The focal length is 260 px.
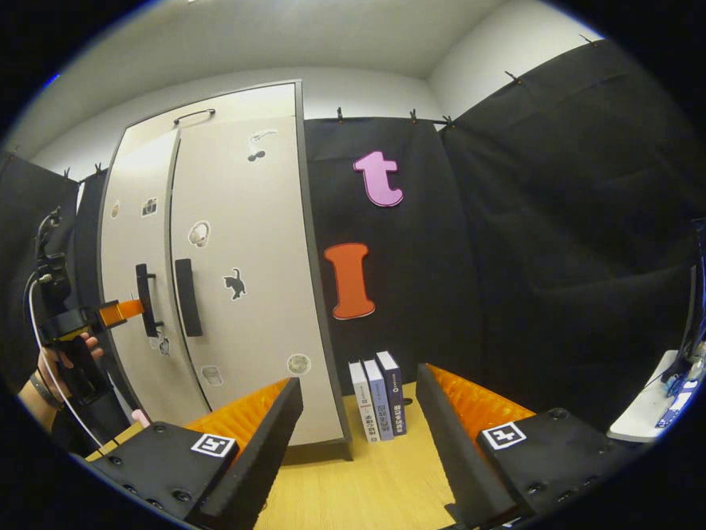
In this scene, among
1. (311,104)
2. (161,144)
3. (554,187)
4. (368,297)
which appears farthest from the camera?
(311,104)

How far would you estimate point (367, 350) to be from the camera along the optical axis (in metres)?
1.061

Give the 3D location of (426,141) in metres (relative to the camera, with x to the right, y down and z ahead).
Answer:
(0.400, -0.758, 1.195)

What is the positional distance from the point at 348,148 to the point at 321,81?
109.3cm

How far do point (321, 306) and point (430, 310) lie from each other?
2.463 ft

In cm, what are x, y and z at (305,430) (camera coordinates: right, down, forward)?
(-10.9, 44.0, 47.4)

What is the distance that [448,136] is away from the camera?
1201 mm

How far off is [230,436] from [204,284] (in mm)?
458

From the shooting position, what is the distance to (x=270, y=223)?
19.25 inches

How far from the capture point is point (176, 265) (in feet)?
1.308

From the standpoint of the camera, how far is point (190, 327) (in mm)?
395

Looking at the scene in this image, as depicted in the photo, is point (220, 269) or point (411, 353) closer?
point (220, 269)

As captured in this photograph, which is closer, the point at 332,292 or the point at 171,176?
the point at 171,176

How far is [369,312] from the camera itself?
1.066 m

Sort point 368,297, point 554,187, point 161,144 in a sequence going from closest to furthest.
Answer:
1. point 161,144
2. point 554,187
3. point 368,297

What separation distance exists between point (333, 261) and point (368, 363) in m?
0.492

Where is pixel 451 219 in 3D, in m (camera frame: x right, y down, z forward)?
(0.483, -0.254, 1.160)

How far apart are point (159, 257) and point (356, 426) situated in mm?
905

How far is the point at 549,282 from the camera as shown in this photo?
0.781 meters

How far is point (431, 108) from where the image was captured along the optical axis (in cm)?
169.1

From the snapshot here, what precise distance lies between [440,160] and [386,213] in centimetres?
48.0

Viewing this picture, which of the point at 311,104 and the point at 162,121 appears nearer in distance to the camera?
the point at 162,121

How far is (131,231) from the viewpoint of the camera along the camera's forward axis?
42.3 cm
